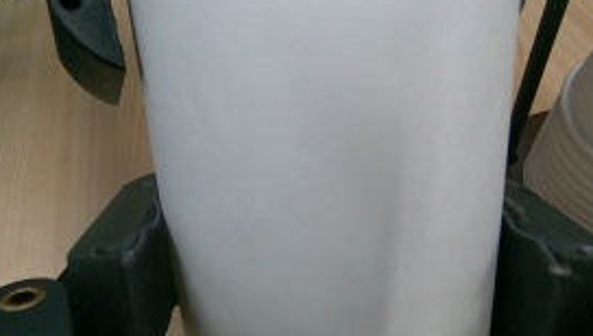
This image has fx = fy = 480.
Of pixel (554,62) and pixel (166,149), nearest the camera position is pixel (166,149).
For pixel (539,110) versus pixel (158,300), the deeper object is pixel (539,110).
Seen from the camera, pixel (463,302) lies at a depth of 7 centimetres.
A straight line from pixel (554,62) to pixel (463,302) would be 25 centimetres long.
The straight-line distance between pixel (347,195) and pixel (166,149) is 3 centimetres.
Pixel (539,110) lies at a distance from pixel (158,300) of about 24 centimetres.
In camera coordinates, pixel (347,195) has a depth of 6 centimetres.
